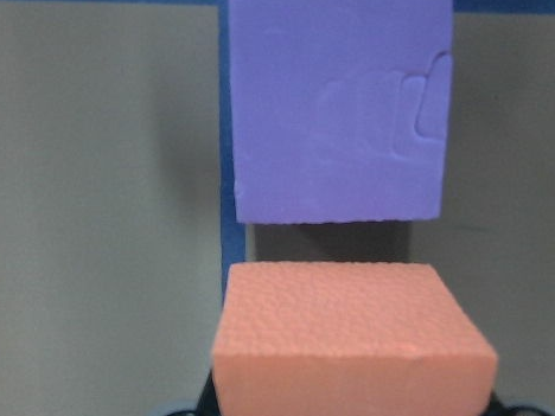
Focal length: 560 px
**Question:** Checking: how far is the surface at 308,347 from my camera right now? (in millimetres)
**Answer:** 116 mm

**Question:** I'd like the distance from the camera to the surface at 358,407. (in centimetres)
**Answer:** 11.7 cm

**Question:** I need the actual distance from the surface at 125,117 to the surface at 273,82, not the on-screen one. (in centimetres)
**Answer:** 8.5 cm

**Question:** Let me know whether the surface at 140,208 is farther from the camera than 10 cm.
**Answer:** yes

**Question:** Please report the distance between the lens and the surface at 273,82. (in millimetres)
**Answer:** 151 mm

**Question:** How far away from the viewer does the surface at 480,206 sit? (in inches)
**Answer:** 8.6 in

